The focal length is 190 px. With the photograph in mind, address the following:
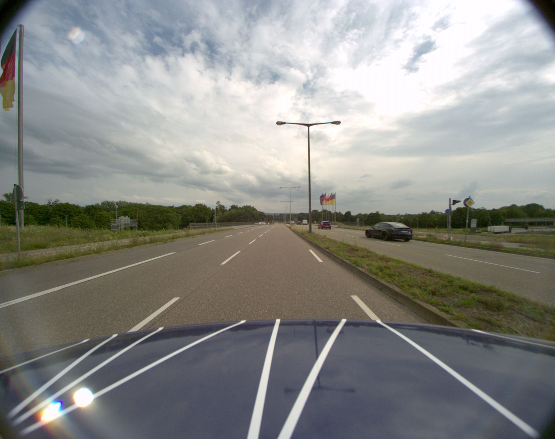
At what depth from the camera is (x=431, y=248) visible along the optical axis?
11727 mm

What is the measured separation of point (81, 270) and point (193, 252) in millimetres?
4402

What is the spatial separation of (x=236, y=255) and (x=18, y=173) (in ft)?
78.7

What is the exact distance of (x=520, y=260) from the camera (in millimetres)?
8131

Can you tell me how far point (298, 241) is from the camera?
14438 mm

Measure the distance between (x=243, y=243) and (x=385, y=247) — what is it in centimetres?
928

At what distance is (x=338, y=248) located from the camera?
9.08 metres

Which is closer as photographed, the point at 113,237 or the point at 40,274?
the point at 40,274

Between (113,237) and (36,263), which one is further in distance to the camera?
(113,237)

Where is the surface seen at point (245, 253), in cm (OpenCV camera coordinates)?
(-167, 162, 988)

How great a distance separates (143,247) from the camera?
41.9ft

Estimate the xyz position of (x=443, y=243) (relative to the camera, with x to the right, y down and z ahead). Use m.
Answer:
(11.33, 1.47, 13.39)

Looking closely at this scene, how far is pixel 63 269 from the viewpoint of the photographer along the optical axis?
7.71 meters

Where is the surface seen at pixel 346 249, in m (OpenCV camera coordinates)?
(3.20, 1.29, 9.18)

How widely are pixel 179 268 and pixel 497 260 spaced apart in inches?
497

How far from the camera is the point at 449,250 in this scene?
1103 cm

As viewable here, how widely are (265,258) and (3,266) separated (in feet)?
30.4

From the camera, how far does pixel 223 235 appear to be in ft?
77.2

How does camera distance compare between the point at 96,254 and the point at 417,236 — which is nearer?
the point at 96,254

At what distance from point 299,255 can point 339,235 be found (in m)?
12.7

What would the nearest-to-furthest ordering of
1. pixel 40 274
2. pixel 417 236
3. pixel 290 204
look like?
1. pixel 40 274
2. pixel 417 236
3. pixel 290 204

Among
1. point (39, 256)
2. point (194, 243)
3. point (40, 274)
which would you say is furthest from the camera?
point (194, 243)

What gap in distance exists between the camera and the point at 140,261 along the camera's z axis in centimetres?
868
